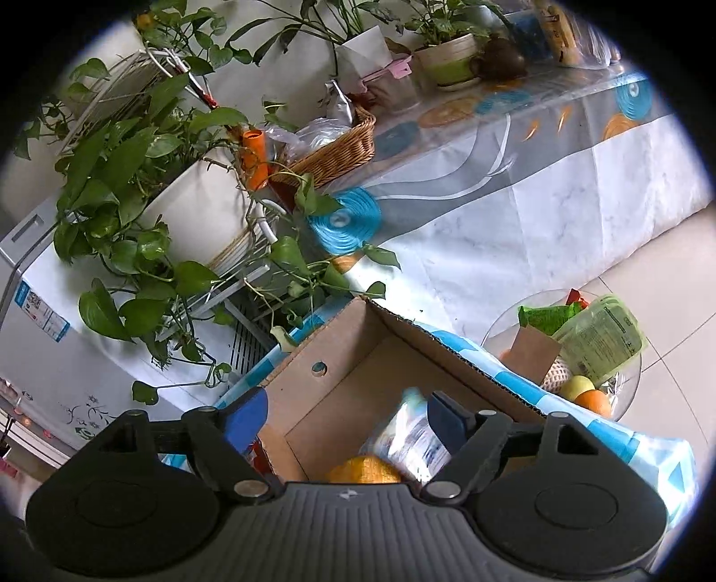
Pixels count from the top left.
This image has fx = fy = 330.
Q1. Can you tell if the yellow bag seen at (365, 475) is more than 120 millimeters away from the camera? (Y/N)
A1. Y

Q2. Which is closest to the camera between the surface at (278, 419) and the surface at (505, 437)?
A2. The nearer one is the surface at (505, 437).

Q3. Depth to the surface at (449, 112), please. (Unit: millimeters)
A3. Depth: 480 millimeters.

Q4. How far is the surface at (153, 65) from where the picture was taken? (Unit: millimeters)
A4. The surface at (153, 65) sits about 373 millimeters away.

Q5. dist the yellow bag seen at (365, 475) to the surface at (359, 219)? (Unit: millimeters)
A5. It's about 343 millimeters.

Q6. At what distance from the camera does the surface at (84, 416) appear? (Unit: millimeters)
A6. It's roughly 506 millimeters from the lens.

Q7. Along the viewing direction, how far away is the surface at (359, 219)? (Unit: millimeters)
A7. Looks like 467 millimeters.

Q8. Estimate how far from the lens the surface at (149, 365) is. (Unit: millimeters)
A8. Somewhere near 484 millimeters.

